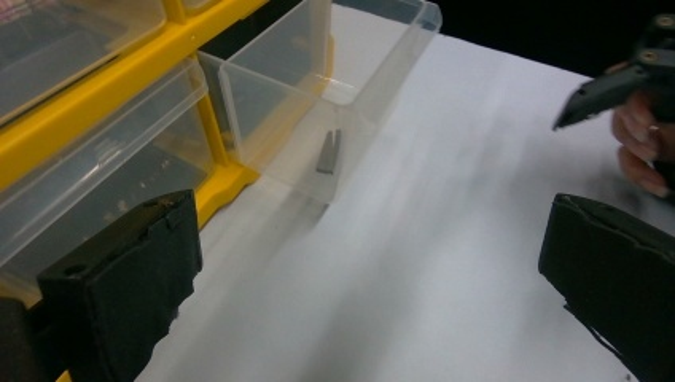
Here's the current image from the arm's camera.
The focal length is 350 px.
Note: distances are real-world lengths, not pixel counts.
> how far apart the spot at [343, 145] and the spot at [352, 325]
10.2 centimetres
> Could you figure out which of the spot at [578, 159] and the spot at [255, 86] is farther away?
The spot at [578, 159]
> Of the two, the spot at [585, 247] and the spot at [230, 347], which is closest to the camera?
The spot at [585, 247]
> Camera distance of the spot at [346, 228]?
23.3 centimetres
